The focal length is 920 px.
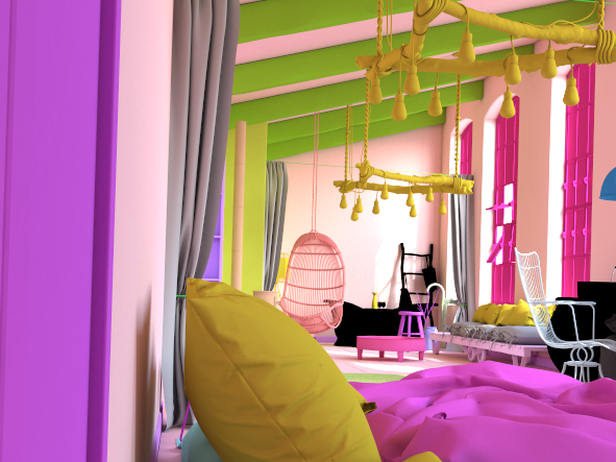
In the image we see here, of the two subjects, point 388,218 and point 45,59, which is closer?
point 45,59

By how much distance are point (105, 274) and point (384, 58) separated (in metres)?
5.29

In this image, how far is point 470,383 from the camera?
3.73 m

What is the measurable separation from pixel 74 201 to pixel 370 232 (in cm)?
1488

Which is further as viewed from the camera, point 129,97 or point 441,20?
point 441,20

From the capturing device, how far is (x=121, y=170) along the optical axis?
1.59 meters

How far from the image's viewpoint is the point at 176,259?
5.42 m

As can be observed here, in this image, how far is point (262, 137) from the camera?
40.9 feet

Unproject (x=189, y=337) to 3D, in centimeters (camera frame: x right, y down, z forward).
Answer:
(-30, 27, 230)

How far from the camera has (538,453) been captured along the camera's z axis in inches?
103

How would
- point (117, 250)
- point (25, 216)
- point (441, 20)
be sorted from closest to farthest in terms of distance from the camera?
point (25, 216)
point (117, 250)
point (441, 20)

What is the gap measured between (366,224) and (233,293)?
1317cm

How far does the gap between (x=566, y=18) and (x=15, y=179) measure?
10.1 metres

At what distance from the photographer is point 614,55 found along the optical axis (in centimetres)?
571

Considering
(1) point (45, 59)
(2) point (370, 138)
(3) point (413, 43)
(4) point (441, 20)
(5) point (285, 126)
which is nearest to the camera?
(1) point (45, 59)

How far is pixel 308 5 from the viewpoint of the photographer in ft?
24.6

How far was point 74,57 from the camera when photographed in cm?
104

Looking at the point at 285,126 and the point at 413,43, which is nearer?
the point at 413,43

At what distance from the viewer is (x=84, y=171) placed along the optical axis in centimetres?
117

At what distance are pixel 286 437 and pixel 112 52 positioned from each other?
4.28 ft

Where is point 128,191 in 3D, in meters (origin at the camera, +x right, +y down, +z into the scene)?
(-0.35, -0.08, 1.81)

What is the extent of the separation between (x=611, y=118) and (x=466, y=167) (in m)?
5.77

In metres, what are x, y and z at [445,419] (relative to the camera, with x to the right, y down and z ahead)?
(0.40, 0.55, 2.65)
